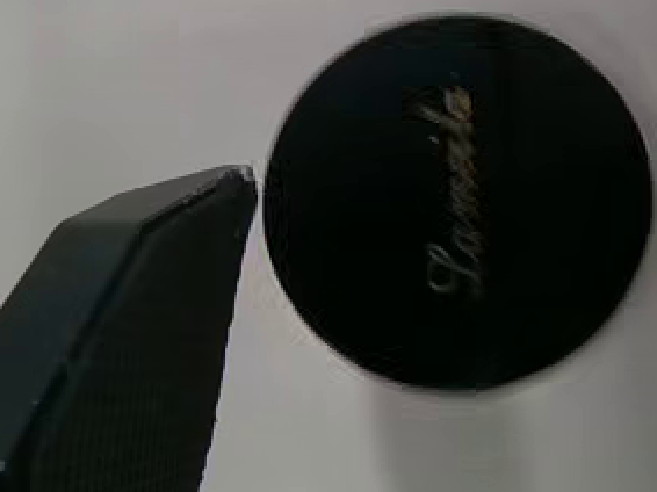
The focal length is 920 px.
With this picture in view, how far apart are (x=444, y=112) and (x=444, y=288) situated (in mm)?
25

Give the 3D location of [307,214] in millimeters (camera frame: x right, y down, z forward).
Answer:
(-3, -5, 129)

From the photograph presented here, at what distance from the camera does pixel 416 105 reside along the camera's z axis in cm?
13.0

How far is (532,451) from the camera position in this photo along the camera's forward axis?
0.464 ft

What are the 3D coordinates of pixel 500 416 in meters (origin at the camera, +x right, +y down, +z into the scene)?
(0.027, 0.026, 0.143)

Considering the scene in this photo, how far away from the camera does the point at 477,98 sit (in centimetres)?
12.9

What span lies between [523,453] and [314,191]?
5.2cm

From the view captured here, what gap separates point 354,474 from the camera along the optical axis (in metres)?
0.144

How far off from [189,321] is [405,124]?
2.19 inches

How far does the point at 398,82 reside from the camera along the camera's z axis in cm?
13.1

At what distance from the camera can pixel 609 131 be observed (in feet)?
0.405

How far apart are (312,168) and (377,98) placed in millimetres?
14

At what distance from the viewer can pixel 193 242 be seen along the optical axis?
0.282ft

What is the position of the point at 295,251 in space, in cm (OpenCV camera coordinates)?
(-0.4, 0.1, 12.8)

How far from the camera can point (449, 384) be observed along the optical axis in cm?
12.3

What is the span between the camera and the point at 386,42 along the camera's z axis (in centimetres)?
13.3
